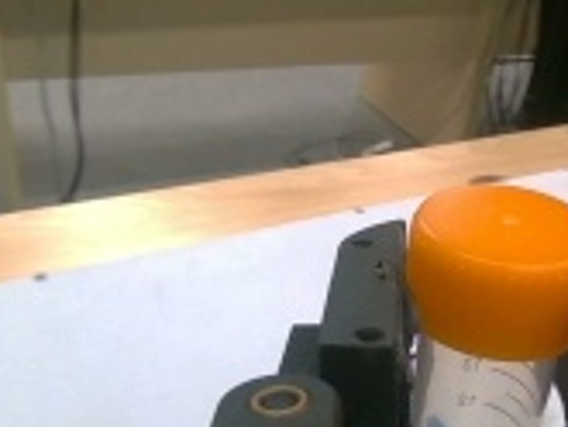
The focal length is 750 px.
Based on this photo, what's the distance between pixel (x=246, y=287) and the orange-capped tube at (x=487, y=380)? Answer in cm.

33.1 centimeters

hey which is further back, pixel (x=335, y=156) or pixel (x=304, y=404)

pixel (x=335, y=156)

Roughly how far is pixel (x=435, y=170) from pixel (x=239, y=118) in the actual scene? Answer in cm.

167.4 centimeters

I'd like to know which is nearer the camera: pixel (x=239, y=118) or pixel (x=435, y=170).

pixel (x=435, y=170)

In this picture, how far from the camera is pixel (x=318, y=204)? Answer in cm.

53.9 centimeters

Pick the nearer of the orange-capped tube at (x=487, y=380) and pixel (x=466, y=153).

the orange-capped tube at (x=487, y=380)

